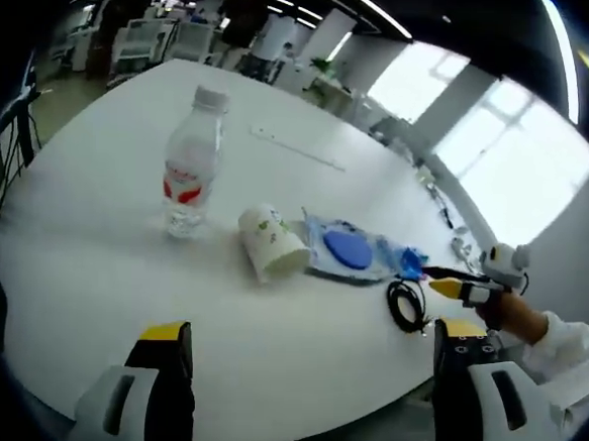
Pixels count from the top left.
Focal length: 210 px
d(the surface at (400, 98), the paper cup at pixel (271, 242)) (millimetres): 4014
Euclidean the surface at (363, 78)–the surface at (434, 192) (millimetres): 4251
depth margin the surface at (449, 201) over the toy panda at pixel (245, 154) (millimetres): not in frame
